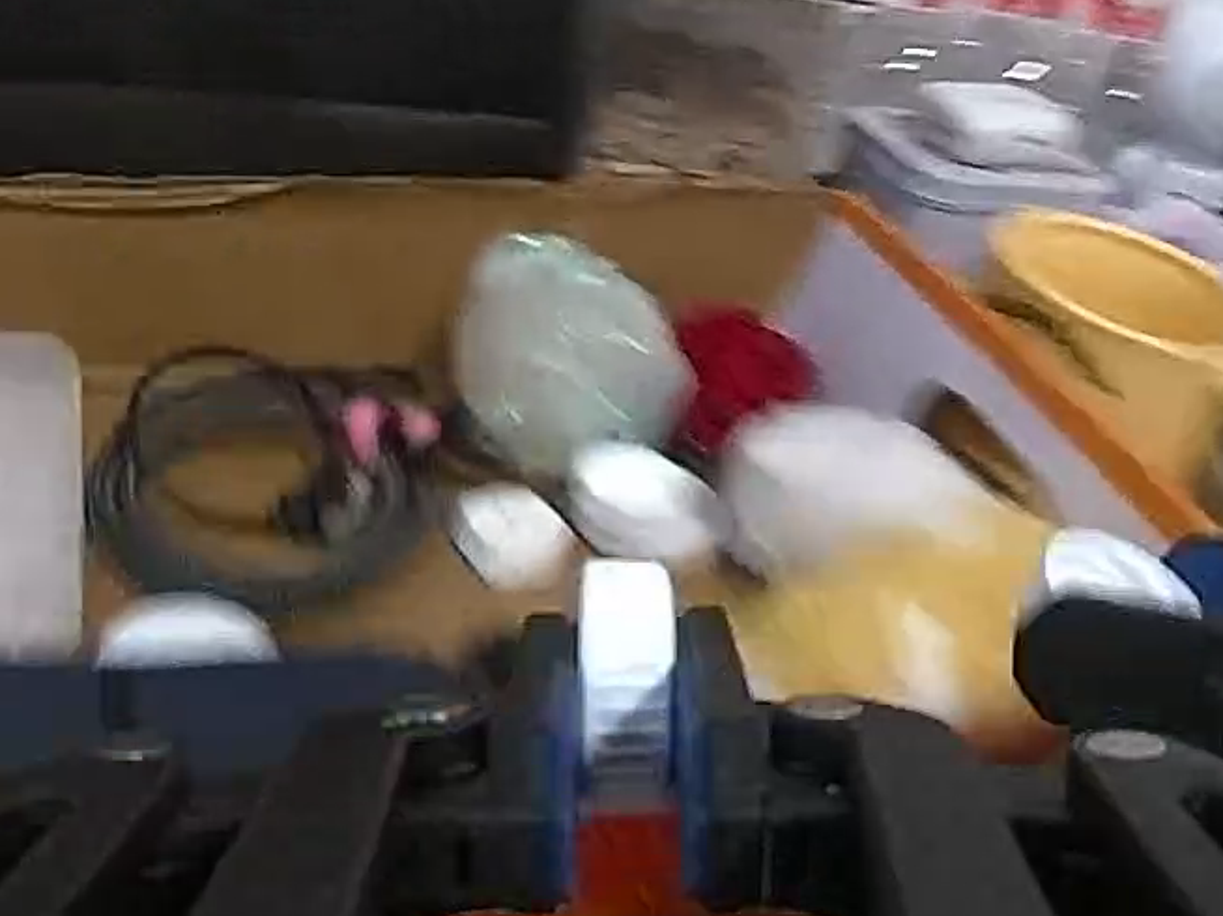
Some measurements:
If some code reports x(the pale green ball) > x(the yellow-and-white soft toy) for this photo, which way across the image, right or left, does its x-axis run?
left
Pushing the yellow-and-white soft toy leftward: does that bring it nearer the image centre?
yes
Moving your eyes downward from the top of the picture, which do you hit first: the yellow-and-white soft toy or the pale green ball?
the pale green ball
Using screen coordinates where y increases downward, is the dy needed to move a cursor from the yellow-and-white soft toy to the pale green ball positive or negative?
negative
